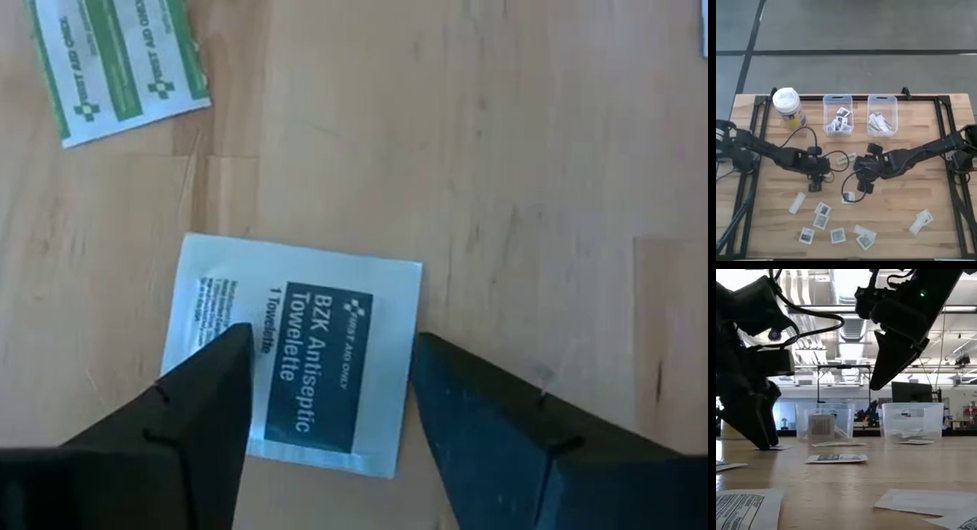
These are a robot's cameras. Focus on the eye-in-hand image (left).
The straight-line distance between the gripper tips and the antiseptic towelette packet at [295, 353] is 0.9 cm.
